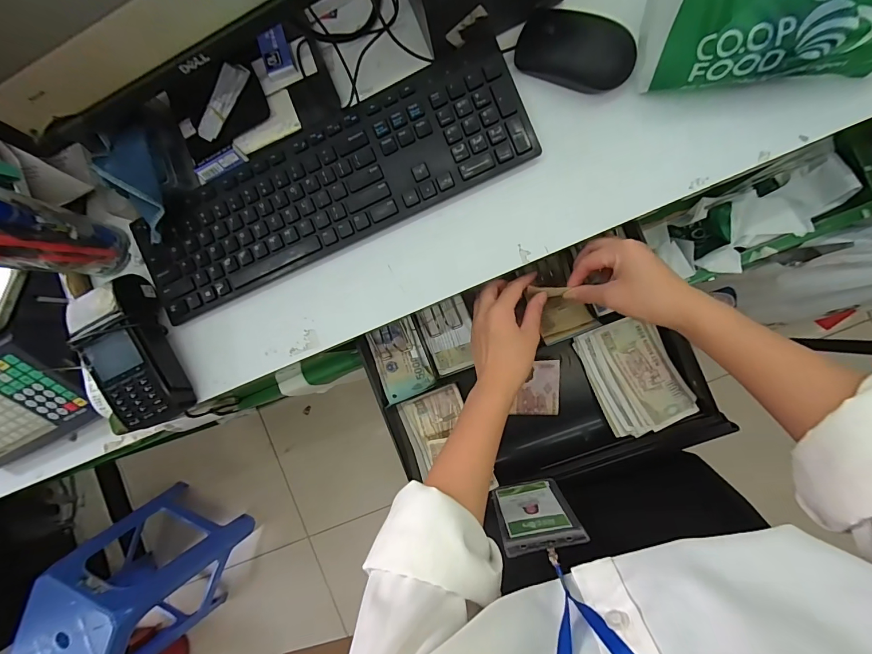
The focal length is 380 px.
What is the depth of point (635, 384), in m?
0.433
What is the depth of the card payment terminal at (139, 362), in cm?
41.4
